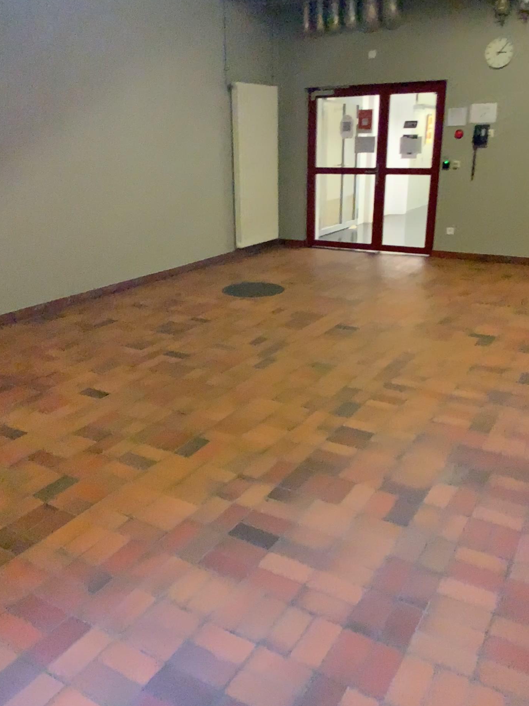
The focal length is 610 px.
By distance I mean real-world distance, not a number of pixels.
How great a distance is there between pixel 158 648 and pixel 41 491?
1.14m

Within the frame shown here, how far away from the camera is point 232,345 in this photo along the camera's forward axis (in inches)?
184

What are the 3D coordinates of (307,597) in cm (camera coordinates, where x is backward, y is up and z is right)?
(-211, -84, 15)

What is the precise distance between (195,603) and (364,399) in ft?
6.25

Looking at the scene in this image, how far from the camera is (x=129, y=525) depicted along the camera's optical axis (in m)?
2.51

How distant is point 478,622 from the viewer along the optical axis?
199 centimetres

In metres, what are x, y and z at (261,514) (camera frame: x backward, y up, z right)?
(-2.59, -0.68, -0.01)

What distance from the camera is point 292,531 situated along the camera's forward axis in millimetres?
2473

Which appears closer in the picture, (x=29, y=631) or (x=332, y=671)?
(x=332, y=671)

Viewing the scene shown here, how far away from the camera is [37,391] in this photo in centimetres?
389

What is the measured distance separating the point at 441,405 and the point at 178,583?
204 cm

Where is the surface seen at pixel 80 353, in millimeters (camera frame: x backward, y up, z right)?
(-4535, -6, -1371)

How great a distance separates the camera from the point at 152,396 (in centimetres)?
376

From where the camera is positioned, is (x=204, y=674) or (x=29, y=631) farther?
(x=29, y=631)

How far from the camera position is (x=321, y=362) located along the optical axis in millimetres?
4298

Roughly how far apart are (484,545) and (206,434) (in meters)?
1.52

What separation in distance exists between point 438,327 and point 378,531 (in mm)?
2847

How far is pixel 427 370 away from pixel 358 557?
6.76 ft

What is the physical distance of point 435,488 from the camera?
2.76 m

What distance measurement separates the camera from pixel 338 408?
11.8ft
